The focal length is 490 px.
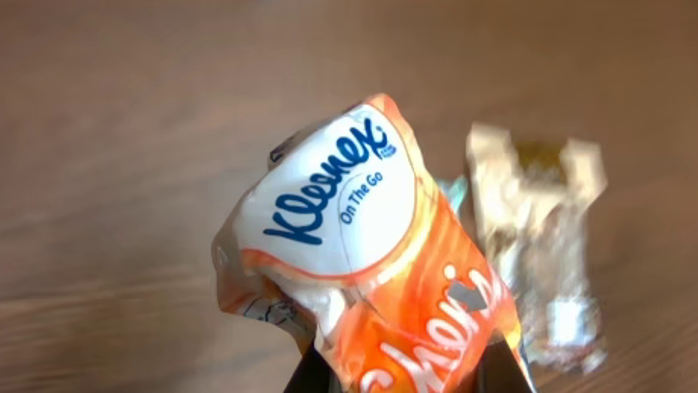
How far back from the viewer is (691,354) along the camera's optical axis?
1.717 feet

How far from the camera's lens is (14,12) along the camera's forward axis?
0.364 metres

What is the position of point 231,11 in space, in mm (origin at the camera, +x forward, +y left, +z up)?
(414, 97, 154)

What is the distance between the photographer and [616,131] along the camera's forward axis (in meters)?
0.536

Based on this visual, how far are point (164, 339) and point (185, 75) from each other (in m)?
0.199

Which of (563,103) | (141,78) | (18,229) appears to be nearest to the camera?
(18,229)

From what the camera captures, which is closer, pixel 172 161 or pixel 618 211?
pixel 172 161

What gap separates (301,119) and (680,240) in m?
0.460

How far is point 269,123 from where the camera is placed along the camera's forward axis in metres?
0.411

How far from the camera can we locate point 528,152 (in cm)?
49.0

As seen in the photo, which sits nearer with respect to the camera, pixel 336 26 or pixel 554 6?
pixel 336 26

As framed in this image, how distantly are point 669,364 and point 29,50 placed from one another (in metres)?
0.660

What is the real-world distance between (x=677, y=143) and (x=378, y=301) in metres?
0.633

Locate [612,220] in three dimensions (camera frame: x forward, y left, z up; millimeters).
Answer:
(515, -288, -27)

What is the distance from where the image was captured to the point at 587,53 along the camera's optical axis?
1.772 feet

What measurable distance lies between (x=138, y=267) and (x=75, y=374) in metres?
0.077

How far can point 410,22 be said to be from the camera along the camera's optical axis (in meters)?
0.470

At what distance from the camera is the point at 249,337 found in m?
0.382

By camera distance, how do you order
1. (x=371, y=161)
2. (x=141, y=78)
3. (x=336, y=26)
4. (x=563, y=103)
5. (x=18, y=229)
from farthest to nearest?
(x=563, y=103) > (x=336, y=26) > (x=141, y=78) > (x=18, y=229) > (x=371, y=161)

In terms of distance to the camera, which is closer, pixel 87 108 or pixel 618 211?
pixel 87 108

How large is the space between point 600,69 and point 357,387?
57.7 centimetres

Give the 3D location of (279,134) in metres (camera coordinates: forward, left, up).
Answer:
(0.413, 0.056, 0.052)

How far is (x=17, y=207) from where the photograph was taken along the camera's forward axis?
0.349 metres
